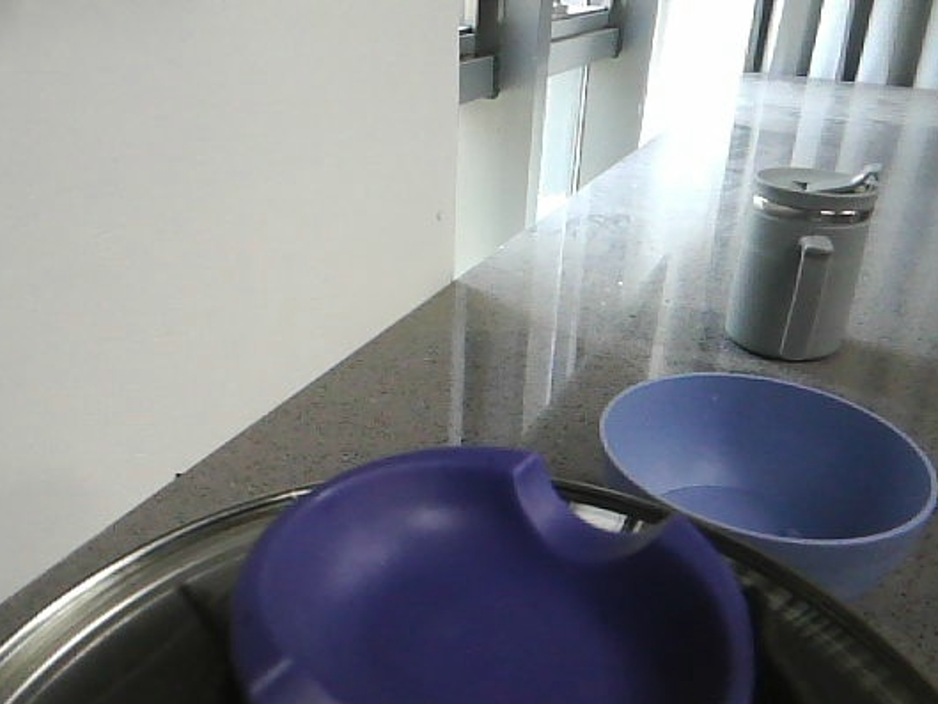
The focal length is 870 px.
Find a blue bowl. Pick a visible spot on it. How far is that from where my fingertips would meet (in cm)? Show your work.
Where the fingertips would meet: at (492, 638), depth ≈ 11.6 cm
Blue bowl: at (781, 465), depth ≈ 45.9 cm
Forward = object depth - fingertip depth = 45.9 - 11.6 = 34.3 cm
Right of the fingertips ≈ 15.0 cm
Down from the fingertips ≈ 0.7 cm
Total distance = sqrt(forward^2 + right^2 + down^2) = sqrt(34.3^2 + 15.0^2 + 0.7^2) = 37.4 cm
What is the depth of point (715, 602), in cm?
10.4
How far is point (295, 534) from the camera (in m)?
0.113
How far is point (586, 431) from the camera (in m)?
0.537
